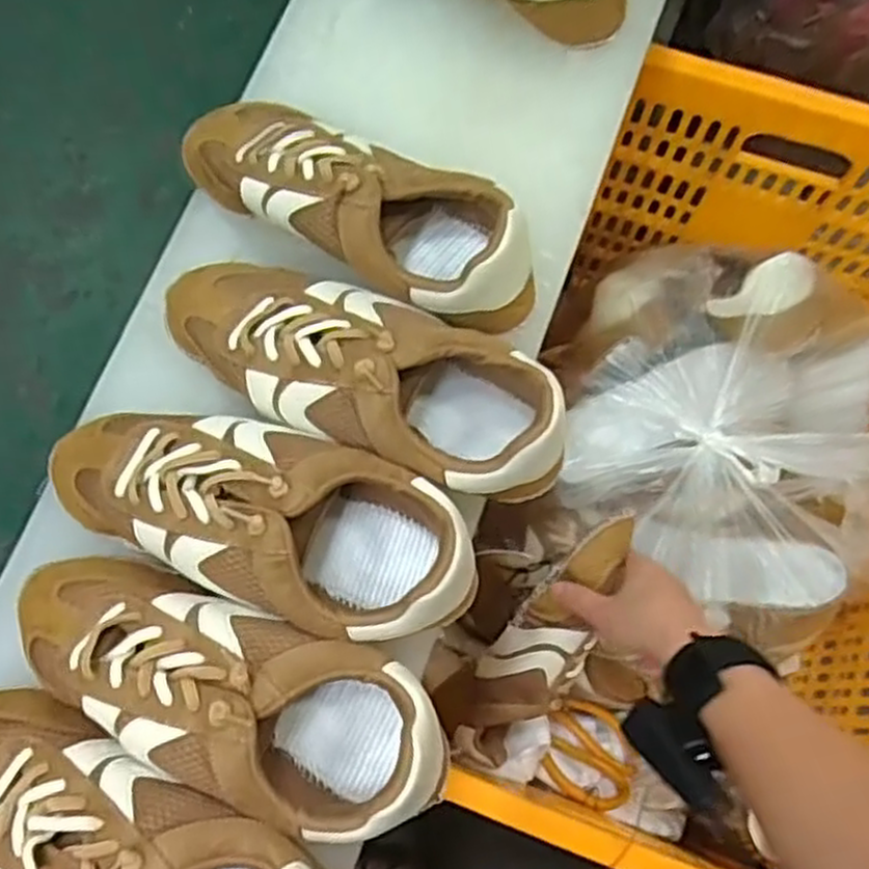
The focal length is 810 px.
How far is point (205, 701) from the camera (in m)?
0.368
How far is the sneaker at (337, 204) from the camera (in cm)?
47.6
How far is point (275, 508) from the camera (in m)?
0.387
